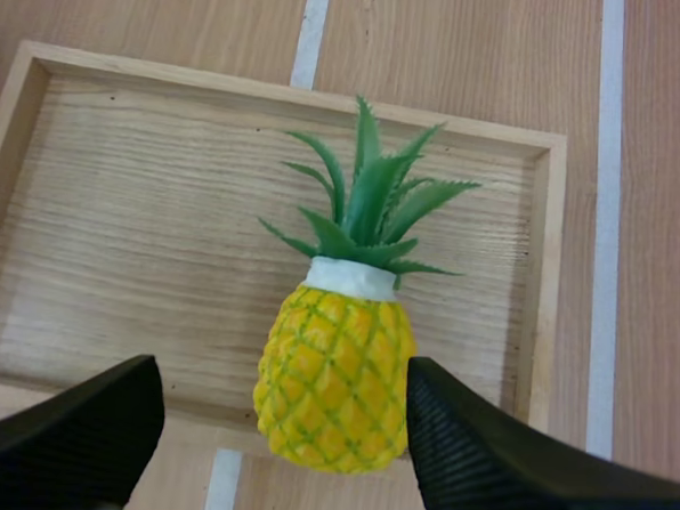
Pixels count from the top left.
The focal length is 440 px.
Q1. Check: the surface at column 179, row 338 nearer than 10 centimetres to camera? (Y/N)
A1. N

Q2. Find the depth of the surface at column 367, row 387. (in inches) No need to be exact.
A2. roughly 6 inches

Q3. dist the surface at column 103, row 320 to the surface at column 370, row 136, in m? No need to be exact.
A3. roughly 0.14 metres

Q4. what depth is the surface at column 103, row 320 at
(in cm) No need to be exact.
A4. roughly 19 centimetres

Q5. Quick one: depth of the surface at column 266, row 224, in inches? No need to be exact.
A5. roughly 8 inches

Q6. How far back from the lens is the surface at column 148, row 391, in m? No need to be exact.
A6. roughly 0.11 metres

